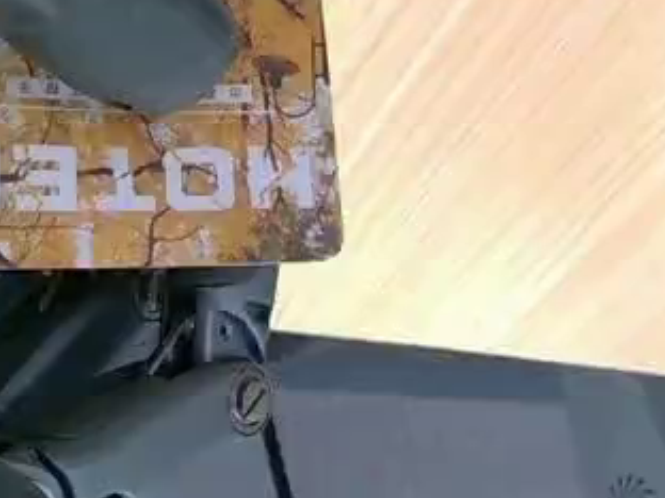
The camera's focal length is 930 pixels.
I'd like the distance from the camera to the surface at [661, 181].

About 353 mm.

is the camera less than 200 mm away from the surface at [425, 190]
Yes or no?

No

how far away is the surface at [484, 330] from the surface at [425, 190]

Roughly 103 mm in a straight line.

